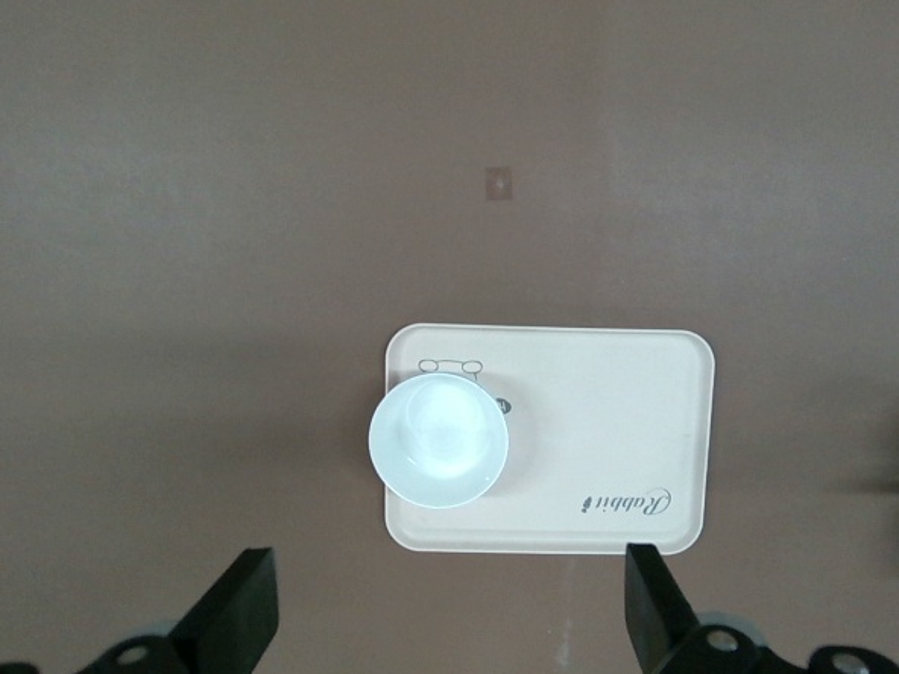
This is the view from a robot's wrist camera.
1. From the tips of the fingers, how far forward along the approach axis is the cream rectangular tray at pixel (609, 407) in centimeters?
39.3 cm more.
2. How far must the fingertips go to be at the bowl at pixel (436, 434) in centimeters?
It's 38.3 cm.
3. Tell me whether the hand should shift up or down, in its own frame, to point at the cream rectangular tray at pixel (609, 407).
You'd move down.
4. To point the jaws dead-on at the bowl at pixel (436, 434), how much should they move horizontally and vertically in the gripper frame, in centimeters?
It's 4.0 cm left and 6.4 cm down in the gripper's frame.
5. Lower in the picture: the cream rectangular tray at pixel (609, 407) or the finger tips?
The finger tips are lower in the picture.
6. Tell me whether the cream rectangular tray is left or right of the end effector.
That's right.
